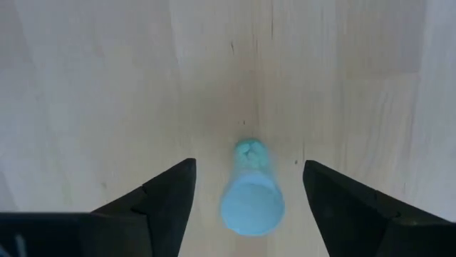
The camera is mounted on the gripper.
### i need the depth for the small pale blue-green bottle
(Unit: cm)
8.8cm.

### How far do I need to slide sideways to line up with the small pale blue-green bottle, in cm?
Left: 0.2cm.

